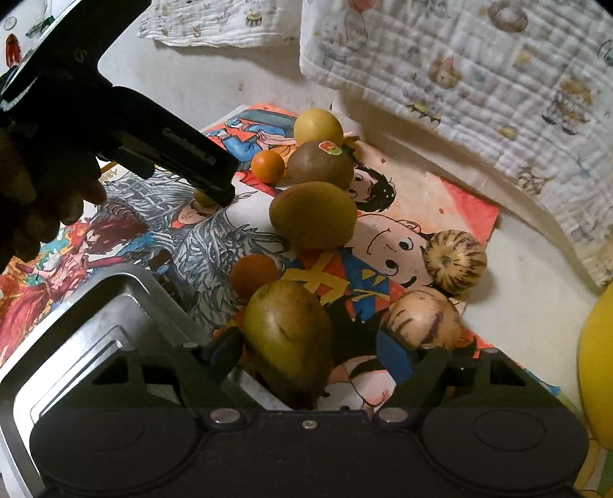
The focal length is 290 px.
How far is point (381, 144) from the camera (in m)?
0.322
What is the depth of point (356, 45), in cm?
20.5
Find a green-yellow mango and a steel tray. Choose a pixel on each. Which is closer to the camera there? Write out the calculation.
Green-yellow mango: at (287, 333), depth ≈ 14.3 cm
Steel tray: at (96, 318), depth ≈ 17.7 cm
Compare the depths: 14.3 < 17.7
Closer to the camera: green-yellow mango
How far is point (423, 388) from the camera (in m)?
0.066
